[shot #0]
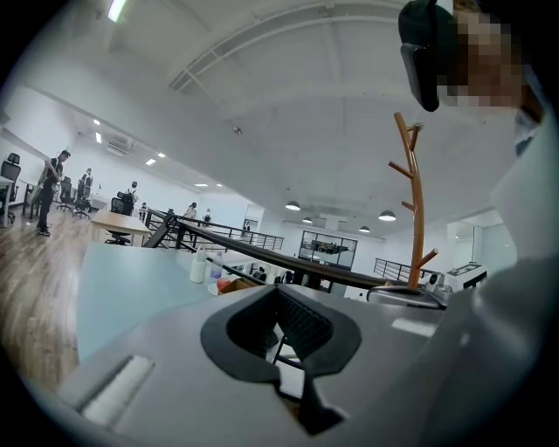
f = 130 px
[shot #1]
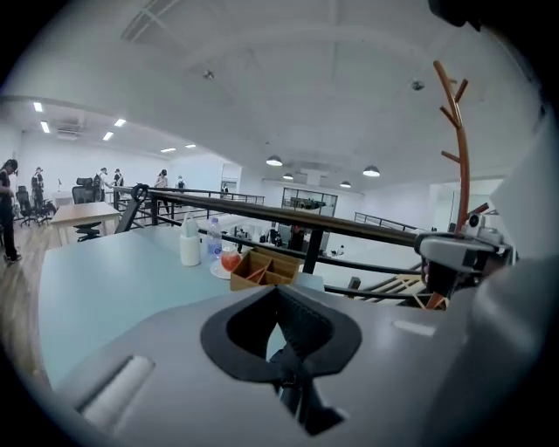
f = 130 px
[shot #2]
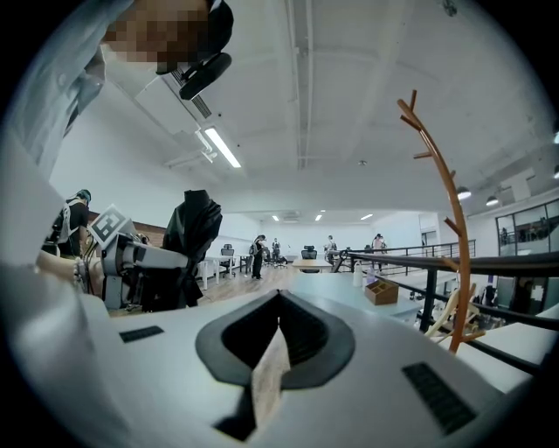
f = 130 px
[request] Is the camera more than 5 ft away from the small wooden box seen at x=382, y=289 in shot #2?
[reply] Nope.
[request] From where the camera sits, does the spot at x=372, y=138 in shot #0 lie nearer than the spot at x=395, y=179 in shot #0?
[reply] Yep.
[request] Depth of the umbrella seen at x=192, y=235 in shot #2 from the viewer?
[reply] ~0.6 ft.
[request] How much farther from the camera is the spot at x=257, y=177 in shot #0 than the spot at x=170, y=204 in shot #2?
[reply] 7.3 ft.
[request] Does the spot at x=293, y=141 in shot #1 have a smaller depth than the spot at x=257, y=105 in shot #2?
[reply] Nope.
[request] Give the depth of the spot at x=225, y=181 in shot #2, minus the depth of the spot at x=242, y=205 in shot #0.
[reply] -6.6 ft.
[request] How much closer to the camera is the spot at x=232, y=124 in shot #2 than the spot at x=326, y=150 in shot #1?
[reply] 8.1 ft.
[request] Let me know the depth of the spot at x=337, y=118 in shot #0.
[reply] ~7.5 ft.
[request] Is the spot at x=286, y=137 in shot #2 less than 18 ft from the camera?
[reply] Yep.
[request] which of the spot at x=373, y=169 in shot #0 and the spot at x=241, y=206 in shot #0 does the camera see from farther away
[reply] The spot at x=241, y=206 in shot #0.
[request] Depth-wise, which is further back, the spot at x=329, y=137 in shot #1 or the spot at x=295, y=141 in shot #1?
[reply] The spot at x=295, y=141 in shot #1.
